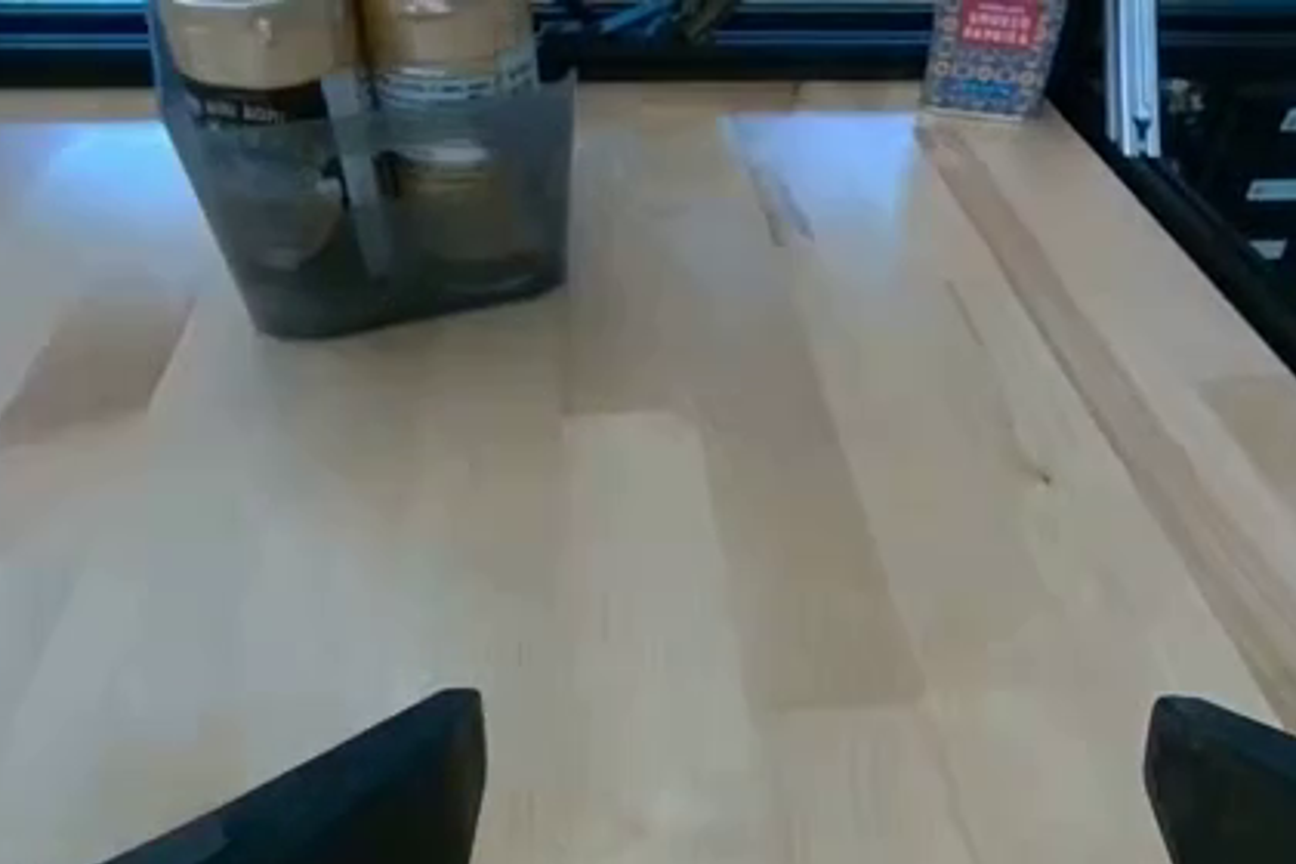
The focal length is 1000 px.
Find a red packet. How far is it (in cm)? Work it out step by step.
Position in the image: (1004, 66)
Endpoints: (933, 49), (1050, 60)
Size in pixels = √((1050 − 933)² + (60 − 49)²) = 118 px
Physical size ≈ 6.1 cm
Depth = focal length × physical size ÷ size in pixels = 1000 × 6.1 ÷ 118 = 51.7 cm
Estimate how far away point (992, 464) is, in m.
0.338
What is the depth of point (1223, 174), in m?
0.652
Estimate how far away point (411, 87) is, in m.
0.330
